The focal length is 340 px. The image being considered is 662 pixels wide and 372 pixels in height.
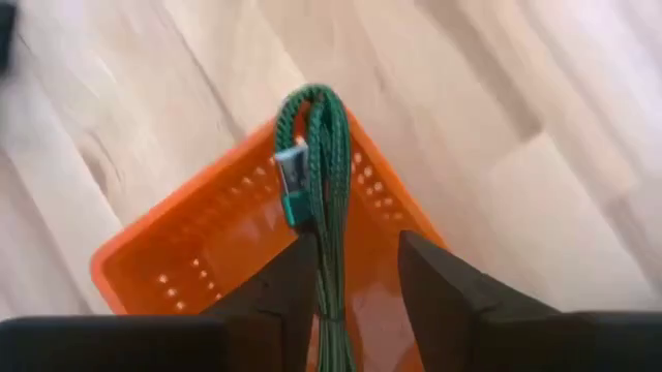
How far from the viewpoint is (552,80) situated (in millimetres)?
175

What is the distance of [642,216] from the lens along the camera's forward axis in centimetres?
16.9

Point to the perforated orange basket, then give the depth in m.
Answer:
(207, 248), 0.183 m

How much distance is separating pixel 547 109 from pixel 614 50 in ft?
0.146

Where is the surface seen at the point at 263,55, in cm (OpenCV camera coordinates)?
(-3.8, -7.6, 19.2)

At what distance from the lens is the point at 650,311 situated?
167 millimetres

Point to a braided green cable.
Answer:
[323,155]

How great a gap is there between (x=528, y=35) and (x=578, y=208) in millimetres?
95

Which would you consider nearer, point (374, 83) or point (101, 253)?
point (101, 253)

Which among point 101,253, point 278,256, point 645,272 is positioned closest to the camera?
point 278,256

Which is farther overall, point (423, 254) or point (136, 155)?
point (136, 155)

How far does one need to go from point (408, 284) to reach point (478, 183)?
0.105 meters

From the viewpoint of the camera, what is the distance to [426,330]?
0.083 metres

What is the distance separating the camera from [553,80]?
6.88 inches

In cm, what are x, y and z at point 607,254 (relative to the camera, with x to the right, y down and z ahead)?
(14.4, 3.5, 17.1)

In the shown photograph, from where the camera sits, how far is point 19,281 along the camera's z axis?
206 mm

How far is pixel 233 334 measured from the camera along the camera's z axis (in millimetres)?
34

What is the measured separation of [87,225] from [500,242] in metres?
0.239

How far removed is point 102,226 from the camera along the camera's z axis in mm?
201
